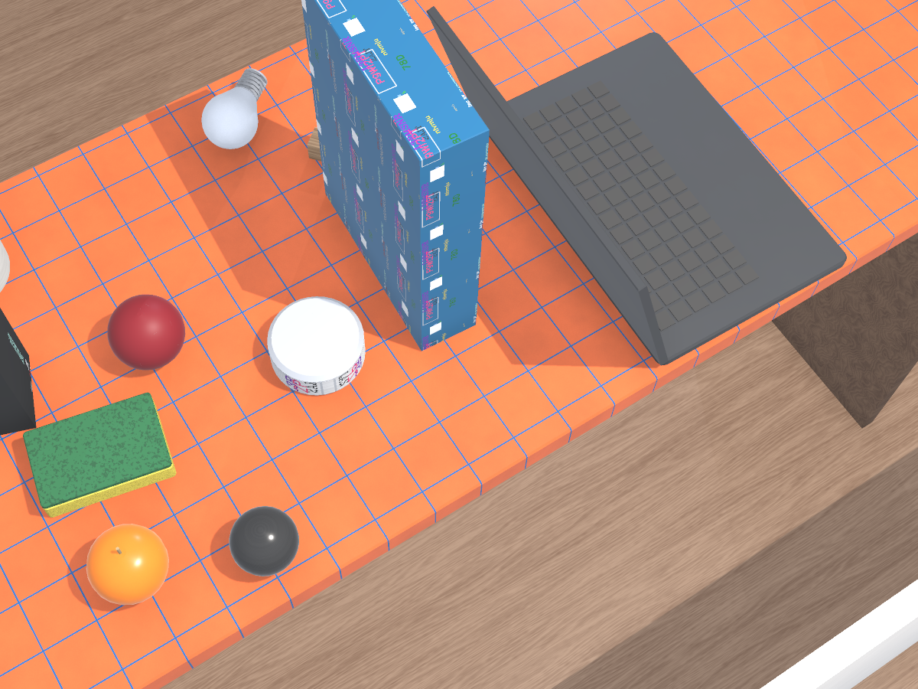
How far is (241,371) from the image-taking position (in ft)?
3.850

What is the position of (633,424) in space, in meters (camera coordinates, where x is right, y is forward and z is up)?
(0.258, 1.948, -0.119)

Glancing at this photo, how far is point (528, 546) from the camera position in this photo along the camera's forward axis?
73.17 inches

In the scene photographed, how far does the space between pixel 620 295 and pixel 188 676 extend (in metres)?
0.952

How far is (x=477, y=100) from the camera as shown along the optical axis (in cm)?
118.8

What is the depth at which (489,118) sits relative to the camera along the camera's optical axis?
1.186 metres

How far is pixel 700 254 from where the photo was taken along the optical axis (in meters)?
1.224

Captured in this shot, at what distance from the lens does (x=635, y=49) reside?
1335 mm

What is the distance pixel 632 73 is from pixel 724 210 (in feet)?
0.594

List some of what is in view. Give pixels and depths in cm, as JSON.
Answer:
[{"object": "bulb", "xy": [235, 112], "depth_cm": 124.1}, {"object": "sponge", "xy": [99, 455], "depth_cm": 110.4}]

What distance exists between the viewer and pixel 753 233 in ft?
4.058

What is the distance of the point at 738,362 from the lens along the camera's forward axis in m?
1.998

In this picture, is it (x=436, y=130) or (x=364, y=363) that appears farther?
(x=364, y=363)

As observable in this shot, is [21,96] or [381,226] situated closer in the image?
[381,226]

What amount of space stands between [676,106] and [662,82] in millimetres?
32

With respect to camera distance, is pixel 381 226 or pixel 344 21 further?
pixel 381 226

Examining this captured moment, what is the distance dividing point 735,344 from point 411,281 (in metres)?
1.022

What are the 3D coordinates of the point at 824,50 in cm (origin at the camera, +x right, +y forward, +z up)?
(37.7, 135.4, 30.3)
